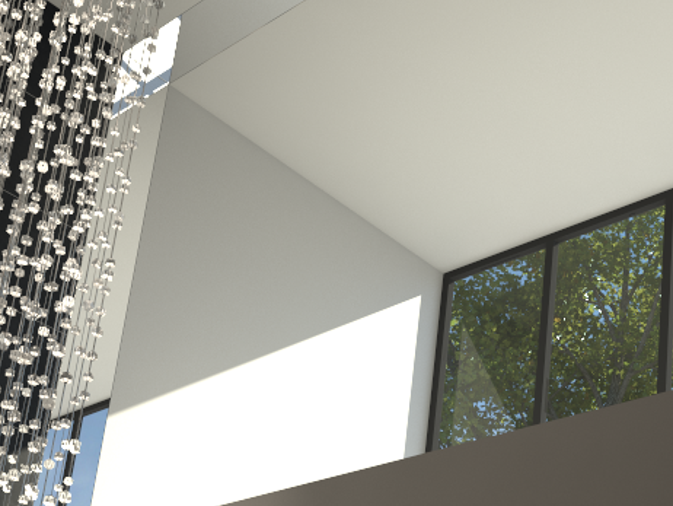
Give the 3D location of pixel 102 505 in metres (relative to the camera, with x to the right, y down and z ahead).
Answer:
(-1.16, 1.22, 6.21)

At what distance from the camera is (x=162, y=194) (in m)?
7.14

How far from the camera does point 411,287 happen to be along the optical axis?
842cm

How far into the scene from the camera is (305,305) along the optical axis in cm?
766

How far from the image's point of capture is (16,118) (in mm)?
5128

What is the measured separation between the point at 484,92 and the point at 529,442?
3.17m

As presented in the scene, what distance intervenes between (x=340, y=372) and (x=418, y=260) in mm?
1202

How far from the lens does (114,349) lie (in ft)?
21.6

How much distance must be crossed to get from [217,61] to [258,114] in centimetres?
44

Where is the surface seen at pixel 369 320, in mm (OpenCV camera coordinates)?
(202, 413, 8026)

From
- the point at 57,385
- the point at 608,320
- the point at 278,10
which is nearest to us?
the point at 57,385

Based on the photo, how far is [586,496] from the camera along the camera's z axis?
3.98 m

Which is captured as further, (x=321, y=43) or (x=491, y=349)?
(x=491, y=349)

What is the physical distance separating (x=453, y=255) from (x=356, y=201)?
80 cm

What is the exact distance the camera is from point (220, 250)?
7.31 m

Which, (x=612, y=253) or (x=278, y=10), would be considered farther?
(x=612, y=253)

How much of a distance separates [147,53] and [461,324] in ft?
8.48

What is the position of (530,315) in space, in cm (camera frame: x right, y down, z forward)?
(121, 38, 795)

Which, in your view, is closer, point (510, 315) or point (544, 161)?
point (544, 161)

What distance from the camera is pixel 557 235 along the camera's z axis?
26.5ft

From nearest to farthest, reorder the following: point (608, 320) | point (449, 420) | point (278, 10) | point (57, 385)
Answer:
point (57, 385), point (278, 10), point (608, 320), point (449, 420)

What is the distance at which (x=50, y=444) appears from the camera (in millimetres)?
6127

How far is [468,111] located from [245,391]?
1.96 m
